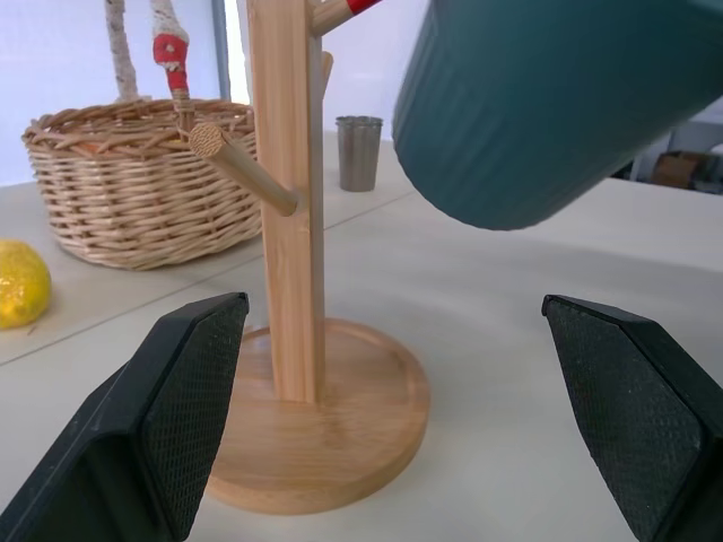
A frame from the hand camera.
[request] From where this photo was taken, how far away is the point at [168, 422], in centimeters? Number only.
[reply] 6.4
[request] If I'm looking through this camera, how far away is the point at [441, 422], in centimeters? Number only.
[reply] 22.7
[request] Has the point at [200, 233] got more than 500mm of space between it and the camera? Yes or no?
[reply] No
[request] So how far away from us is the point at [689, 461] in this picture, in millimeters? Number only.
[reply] 60
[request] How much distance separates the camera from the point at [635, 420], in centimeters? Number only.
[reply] 7.1
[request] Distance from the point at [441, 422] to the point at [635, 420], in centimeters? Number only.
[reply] 16.5
